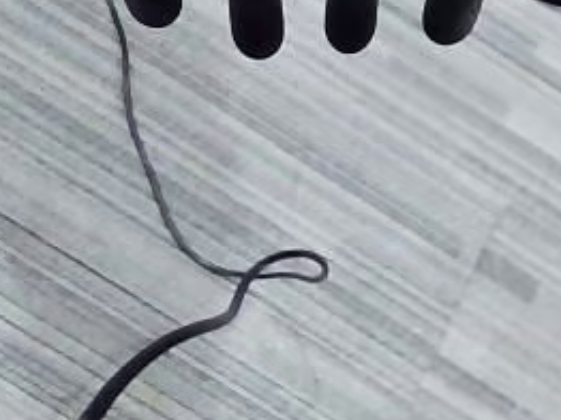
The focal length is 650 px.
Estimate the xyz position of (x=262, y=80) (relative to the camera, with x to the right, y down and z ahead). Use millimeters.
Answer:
(-18, -135, 670)

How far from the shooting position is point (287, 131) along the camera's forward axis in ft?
2.174

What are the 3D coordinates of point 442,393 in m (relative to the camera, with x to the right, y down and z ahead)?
(0.155, 0.173, 0.624)

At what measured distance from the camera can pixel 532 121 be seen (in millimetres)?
706

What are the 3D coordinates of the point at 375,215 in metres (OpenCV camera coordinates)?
(0.097, 0.005, 0.654)

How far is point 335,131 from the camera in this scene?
2.196 ft

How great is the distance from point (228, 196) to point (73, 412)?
21.6 centimetres

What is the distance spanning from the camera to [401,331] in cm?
63.2

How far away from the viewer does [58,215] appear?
61.6 centimetres

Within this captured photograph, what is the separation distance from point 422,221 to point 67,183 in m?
0.339

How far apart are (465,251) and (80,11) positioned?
457mm

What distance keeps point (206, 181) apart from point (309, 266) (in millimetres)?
129

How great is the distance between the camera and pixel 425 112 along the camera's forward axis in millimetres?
689

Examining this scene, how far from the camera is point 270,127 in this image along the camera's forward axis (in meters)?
0.661

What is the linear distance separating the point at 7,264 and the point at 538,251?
0.506 meters

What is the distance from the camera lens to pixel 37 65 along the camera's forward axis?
64.4 cm

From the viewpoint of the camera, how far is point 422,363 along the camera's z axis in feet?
2.059

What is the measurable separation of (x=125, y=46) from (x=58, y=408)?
1.090 ft
